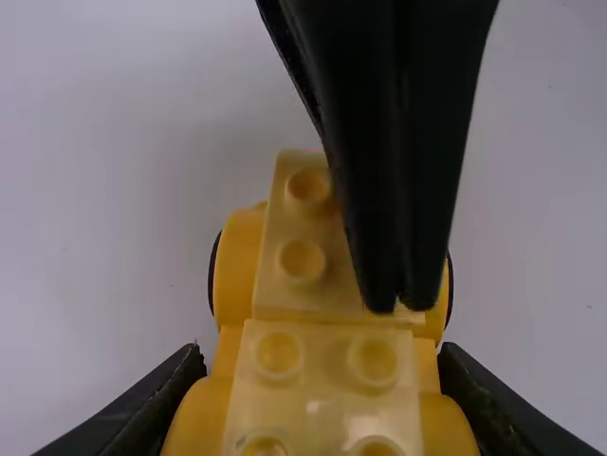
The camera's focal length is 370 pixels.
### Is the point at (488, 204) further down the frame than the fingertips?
no

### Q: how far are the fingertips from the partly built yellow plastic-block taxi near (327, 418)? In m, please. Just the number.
0.033

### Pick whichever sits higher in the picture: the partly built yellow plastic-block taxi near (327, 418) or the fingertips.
the fingertips

